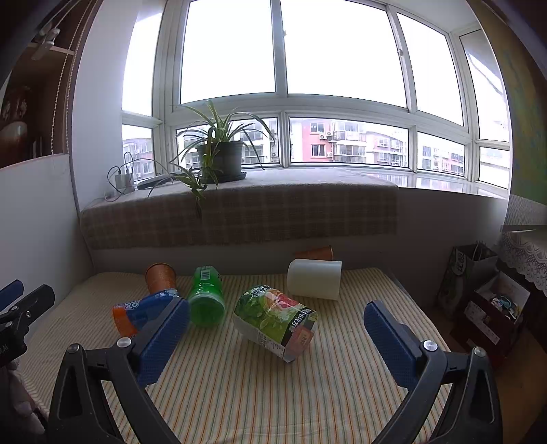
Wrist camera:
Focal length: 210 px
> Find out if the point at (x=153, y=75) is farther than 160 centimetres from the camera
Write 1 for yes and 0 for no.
0
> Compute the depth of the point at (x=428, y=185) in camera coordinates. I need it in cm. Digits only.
53.9
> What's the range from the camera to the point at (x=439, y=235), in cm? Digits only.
51.2
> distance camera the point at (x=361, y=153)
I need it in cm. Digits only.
118.6
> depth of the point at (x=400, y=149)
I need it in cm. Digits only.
117.0
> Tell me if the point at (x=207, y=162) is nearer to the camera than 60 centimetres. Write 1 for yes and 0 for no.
1
